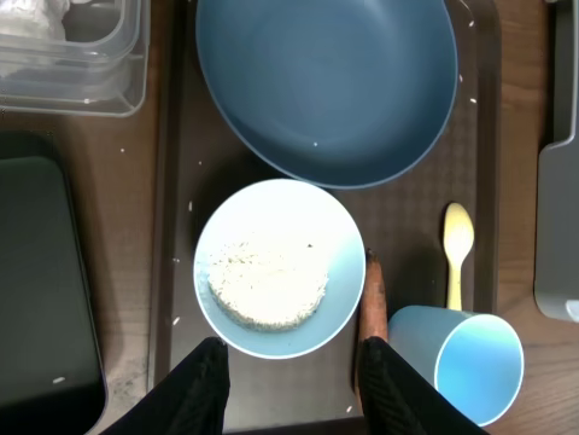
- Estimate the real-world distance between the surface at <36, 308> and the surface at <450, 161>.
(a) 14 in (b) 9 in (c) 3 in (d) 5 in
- a
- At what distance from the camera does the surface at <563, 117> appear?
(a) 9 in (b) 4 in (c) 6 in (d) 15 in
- d
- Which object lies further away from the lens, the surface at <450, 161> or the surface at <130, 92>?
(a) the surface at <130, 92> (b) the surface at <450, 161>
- b
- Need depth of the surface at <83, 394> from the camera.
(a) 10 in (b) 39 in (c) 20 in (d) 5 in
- a
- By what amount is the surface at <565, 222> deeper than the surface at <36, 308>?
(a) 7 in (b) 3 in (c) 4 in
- c
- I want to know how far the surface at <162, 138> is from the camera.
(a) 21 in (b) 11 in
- b
